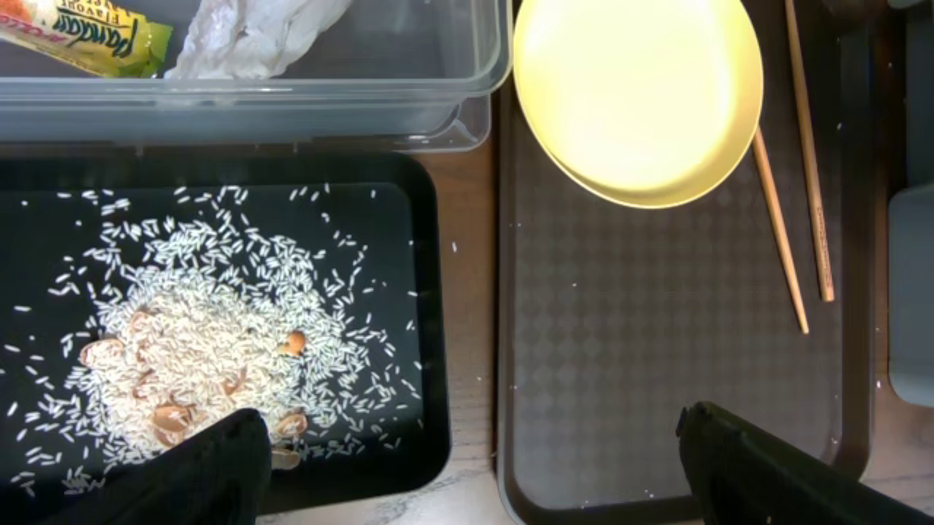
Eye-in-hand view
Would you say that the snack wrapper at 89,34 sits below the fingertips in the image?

No.

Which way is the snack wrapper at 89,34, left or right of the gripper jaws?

Left, judging by the image.

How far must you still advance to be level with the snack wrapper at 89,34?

Roughly 7.9 inches.

